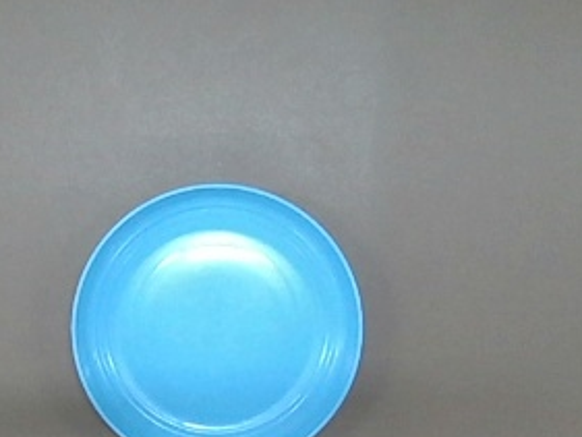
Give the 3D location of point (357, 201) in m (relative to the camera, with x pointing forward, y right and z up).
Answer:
(0.578, 0.044, 0.010)

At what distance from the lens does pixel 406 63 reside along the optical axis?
23.00 inches

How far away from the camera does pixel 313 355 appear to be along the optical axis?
56.5 cm

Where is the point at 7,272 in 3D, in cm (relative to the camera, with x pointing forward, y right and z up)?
(54.5, -19.9, -3.7)

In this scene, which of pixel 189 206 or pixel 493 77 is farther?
pixel 493 77

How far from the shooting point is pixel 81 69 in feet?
1.822

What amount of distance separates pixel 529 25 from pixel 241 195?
23.1 cm

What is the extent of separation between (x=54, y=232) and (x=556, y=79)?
36.4cm

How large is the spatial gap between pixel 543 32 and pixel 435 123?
9.6cm

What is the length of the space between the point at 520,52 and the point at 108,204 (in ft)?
0.994

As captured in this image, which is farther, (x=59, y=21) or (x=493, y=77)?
(x=493, y=77)

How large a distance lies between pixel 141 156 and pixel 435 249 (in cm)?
21.6

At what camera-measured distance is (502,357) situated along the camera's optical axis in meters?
0.588

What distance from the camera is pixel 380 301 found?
578 millimetres

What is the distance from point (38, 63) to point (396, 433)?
0.363 metres

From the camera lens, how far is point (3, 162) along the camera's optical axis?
1.793ft

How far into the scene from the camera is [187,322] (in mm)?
555

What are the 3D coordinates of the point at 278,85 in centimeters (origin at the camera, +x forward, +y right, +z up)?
(57.3, -1.0, 9.0)

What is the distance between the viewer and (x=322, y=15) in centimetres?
57.8

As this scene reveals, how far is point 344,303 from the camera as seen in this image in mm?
559
